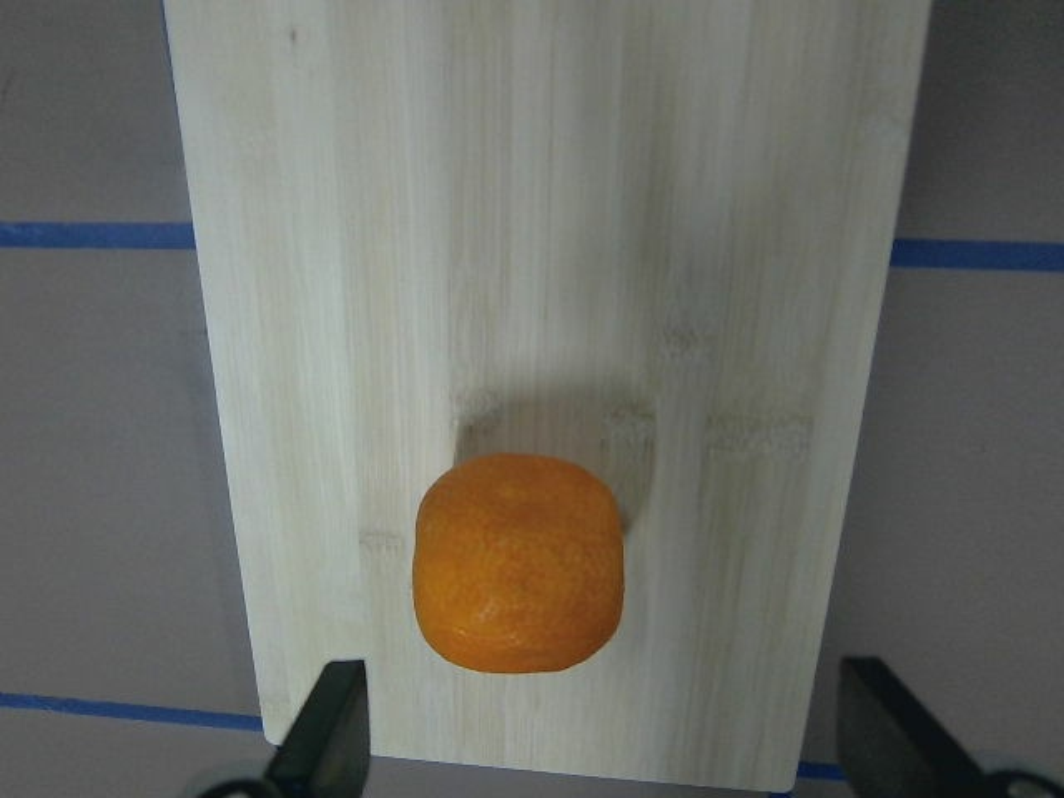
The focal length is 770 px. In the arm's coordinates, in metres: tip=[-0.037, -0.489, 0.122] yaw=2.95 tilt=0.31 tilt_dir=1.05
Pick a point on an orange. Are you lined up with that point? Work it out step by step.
Orange: at (519, 549)
Spot straight below the gripper: (603, 497)
Gap right in the image ≈ -0.023 m
Gap up in the image ≈ -0.003 m
Image right, in the arm's axes = (cos(yaw), sin(yaw)) = (cos(2.95), sin(2.95)) = (-0.982, 0.190)
Image up, in the arm's axes = (-sin(yaw), cos(yaw)) = (-0.190, -0.982)
Move = gap right · image right + gap up · image up = -0.023 · (-0.982, 0.190) + (-0.003) · (-0.190, -0.982) = (0.023, -0.001) m
Target = tip + move = (-0.037, -0.489) + (0.023, -0.001) = (-0.014, -0.490) m
Length of the move = √(0.023² + (-0.001)²) = 0.023 m
Lined up (within 0.02 m)? 0.023 ≥ 0.02, so no
